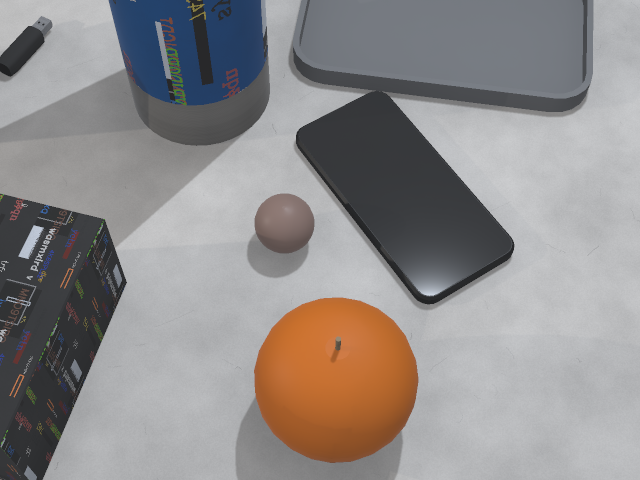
- what's the gap in depth from the ball seen at column 284, row 223 to the plug seen at column 24, row 46
Use inches. Round it.
- 4 inches, approximately.
- Camera-to-phone seen at column 404, row 197 range, in inches? Round it.
- The phone seen at column 404, row 197 sits about 22 inches away.
- I'm checking: the spot at column 335, row 468 further than 10 inches from the camera? (yes/no)
- yes
- How far is it from the plug seen at column 24, row 46 over to the phone seen at column 404, row 197, in inches? Round it.
- 10 inches or so.
